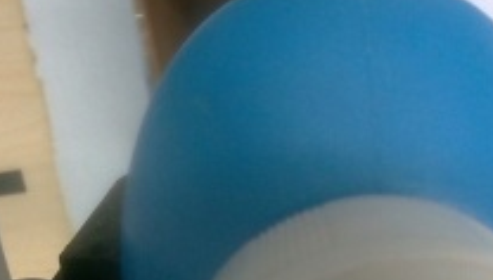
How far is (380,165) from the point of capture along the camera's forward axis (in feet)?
0.25

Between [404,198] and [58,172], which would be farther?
[58,172]

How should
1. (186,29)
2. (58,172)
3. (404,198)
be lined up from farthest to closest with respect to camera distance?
(58,172) > (186,29) > (404,198)

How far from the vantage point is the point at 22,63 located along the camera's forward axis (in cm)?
45.0

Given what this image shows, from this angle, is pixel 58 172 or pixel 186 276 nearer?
pixel 186 276

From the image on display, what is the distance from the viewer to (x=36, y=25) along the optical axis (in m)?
0.44

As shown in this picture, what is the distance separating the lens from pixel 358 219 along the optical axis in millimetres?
70

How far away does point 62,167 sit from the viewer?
465mm

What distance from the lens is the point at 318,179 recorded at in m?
0.08

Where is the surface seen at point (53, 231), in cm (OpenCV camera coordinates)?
(-18.3, 8.7, 48.7)

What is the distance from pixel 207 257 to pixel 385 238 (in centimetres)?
2.9

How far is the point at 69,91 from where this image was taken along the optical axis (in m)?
0.45

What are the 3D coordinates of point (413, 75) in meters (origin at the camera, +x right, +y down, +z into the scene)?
(0.027, -0.010, 0.083)

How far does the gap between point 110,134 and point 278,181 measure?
394 mm

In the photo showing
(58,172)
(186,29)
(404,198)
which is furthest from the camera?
(58,172)

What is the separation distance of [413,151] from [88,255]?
59 mm

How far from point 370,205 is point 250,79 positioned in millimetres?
28

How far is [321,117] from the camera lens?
0.08 m

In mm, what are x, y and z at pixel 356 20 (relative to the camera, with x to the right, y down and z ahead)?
(19, -20, 88)

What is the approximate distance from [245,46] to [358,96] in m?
0.02

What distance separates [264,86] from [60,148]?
1.357ft

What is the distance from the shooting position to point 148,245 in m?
0.09
